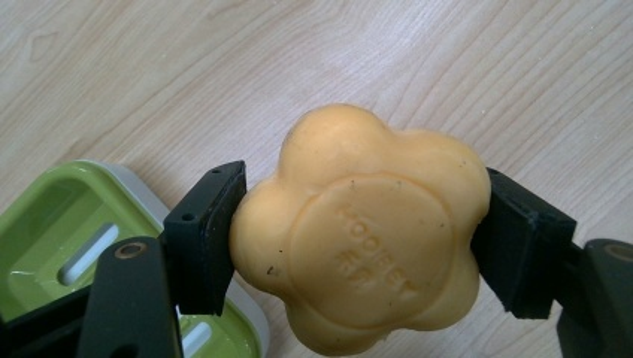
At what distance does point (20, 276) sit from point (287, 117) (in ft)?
0.53

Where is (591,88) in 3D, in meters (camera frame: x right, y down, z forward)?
(0.138, -0.046, 0.162)

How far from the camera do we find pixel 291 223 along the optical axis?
0.219ft

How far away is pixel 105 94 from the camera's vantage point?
17.8 centimetres

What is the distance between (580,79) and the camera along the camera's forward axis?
0.16m

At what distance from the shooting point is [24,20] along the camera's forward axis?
0.598ft

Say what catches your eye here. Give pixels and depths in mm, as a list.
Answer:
- yellow flower-shaped soap [362,236]: 66 mm

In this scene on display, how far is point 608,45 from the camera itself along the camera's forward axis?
6.37 inches

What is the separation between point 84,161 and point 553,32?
9.23 inches

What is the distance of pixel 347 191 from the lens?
0.07 meters

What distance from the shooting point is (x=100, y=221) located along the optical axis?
0.17 m

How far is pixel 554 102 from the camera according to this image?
0.16 m

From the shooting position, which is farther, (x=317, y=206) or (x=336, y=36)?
(x=336, y=36)

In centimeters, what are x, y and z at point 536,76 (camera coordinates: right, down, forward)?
(11.2, -5.2, 16.4)

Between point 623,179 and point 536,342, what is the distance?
0.09m

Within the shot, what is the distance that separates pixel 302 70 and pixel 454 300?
13.7 cm

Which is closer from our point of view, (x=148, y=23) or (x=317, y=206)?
(x=317, y=206)
